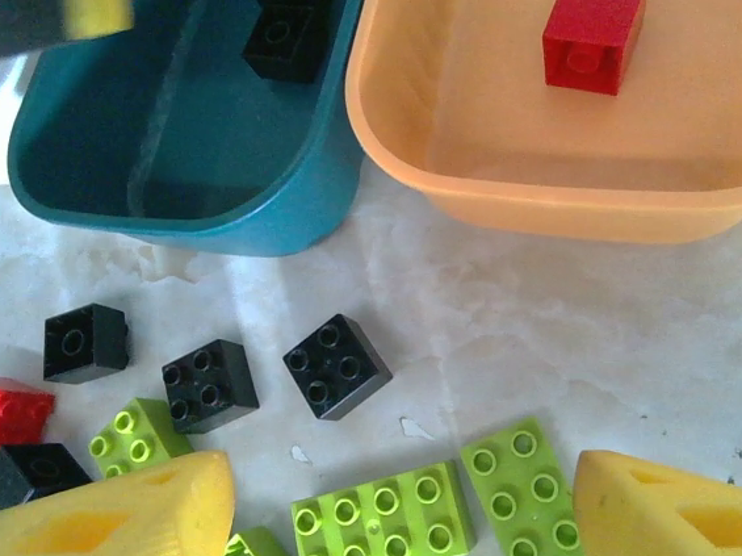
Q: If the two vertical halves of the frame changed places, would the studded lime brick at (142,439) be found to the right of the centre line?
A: yes
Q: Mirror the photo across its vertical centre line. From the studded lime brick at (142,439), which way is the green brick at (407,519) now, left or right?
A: left
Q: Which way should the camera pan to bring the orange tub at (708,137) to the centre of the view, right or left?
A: right
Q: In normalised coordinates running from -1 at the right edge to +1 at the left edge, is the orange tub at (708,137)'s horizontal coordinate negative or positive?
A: negative
